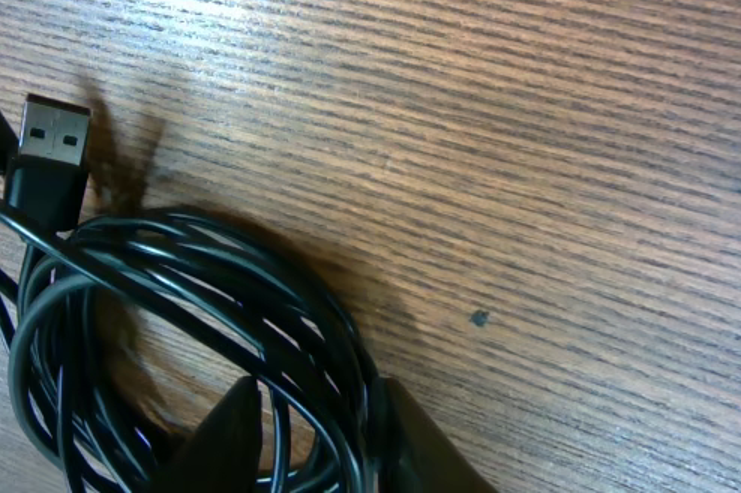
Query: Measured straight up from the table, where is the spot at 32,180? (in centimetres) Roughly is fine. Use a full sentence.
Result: The spot at 32,180 is 2 cm above the table.
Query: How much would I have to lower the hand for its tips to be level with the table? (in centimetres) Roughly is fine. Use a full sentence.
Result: The tool tip's height over the table is 2 cm.
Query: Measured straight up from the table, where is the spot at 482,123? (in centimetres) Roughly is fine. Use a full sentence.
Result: The spot at 482,123 is 0 cm above the table.
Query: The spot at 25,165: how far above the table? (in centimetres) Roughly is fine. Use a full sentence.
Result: Relative to the table, the height of the spot at 25,165 is 2 cm.
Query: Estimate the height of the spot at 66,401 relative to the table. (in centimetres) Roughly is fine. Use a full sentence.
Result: Relative to the table, the height of the spot at 66,401 is 2 cm.
